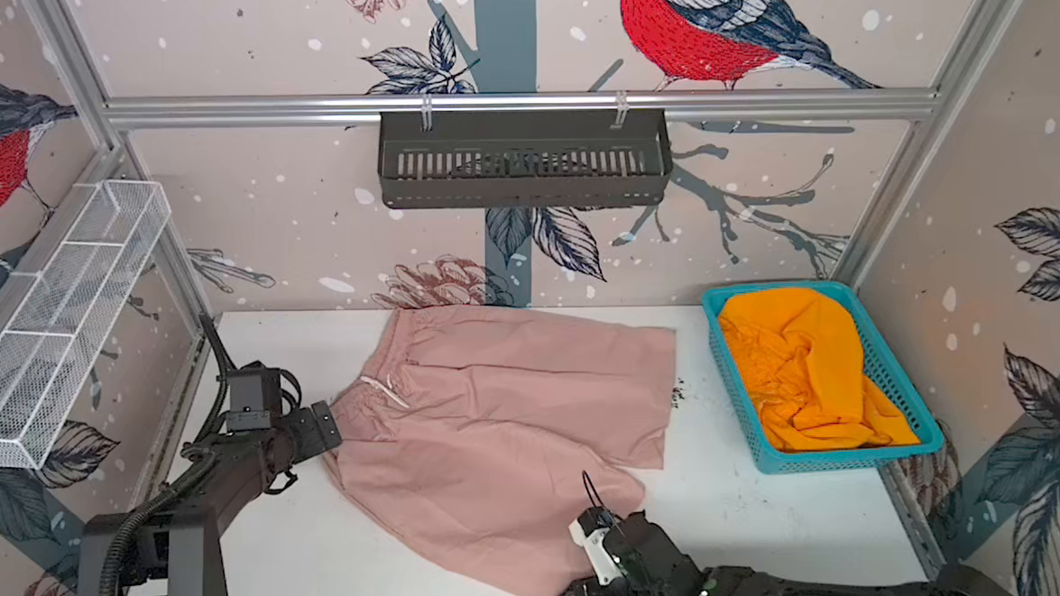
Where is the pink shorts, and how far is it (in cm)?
(492, 449), 102.4 cm
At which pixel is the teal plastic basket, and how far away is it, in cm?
(811, 382), 101.9 cm
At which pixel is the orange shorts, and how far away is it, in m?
(800, 350), 1.054 m
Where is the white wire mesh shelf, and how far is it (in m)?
(5, 413), 0.706 m
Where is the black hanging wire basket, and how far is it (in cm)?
(428, 159), 95.2 cm
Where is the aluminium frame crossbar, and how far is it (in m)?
(923, 108), 0.937 m
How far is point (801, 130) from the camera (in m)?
0.995
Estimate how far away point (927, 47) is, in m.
0.893
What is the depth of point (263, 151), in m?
1.024
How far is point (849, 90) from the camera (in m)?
0.945
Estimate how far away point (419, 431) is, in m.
1.057
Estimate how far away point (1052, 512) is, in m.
0.765
